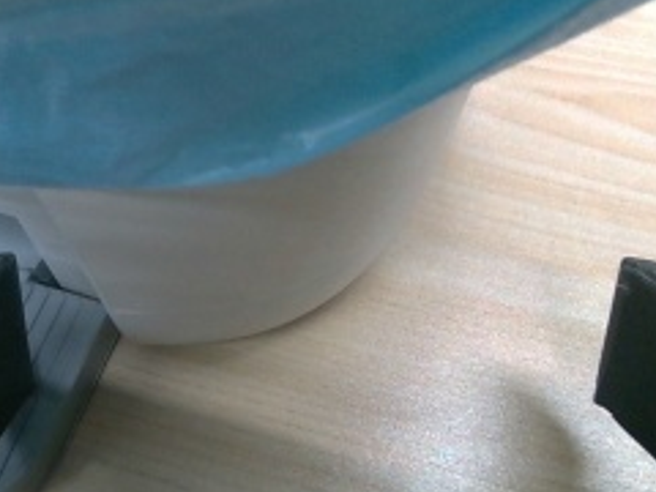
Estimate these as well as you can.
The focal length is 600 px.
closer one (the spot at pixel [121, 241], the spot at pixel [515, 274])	The spot at pixel [121, 241]
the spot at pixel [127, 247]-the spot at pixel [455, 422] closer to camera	The spot at pixel [127, 247]
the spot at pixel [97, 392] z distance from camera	9.9 cm
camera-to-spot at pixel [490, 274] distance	12.6 cm
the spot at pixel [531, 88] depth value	15.5 cm
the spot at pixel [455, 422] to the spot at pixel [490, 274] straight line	3.2 cm
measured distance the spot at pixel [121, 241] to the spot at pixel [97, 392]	4.0 cm
